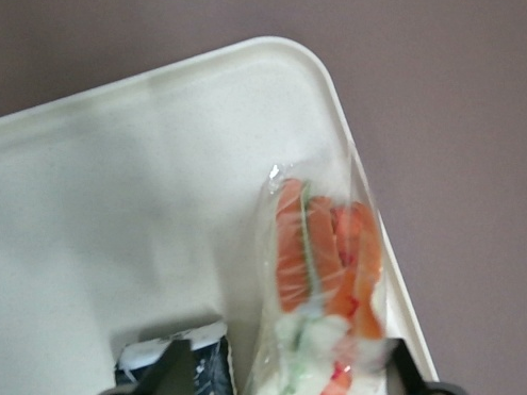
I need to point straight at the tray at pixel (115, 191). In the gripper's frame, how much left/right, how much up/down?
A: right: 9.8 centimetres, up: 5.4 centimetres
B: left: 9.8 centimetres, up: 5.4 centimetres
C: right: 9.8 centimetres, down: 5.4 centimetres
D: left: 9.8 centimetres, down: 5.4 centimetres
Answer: B: left: 9.8 centimetres, up: 5.4 centimetres
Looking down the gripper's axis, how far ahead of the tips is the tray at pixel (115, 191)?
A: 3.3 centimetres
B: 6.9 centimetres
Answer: B: 6.9 centimetres
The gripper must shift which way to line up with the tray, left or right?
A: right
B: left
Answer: B: left
